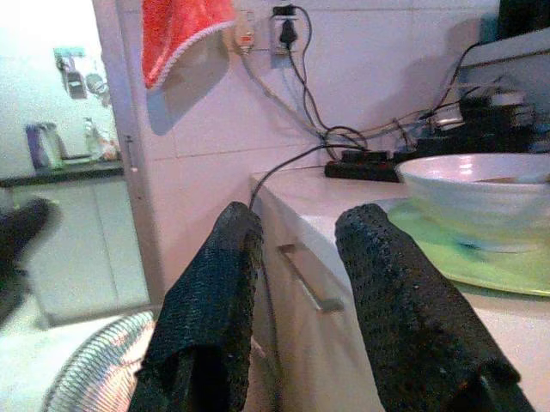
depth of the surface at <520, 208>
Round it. The z-distance from the camera to the surface at <520, 208> is 10 in.
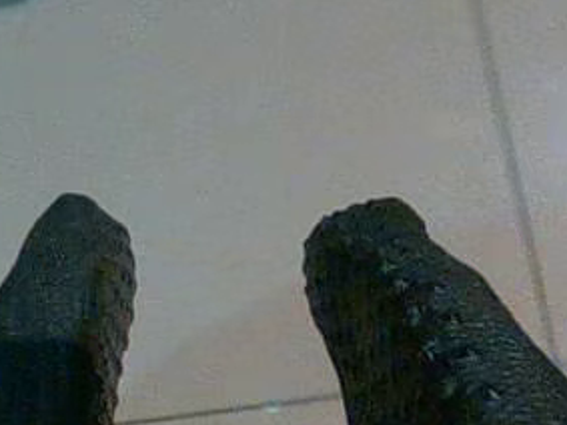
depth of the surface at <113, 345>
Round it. The z-distance from the camera to the surface at <113, 345> is 3 in.
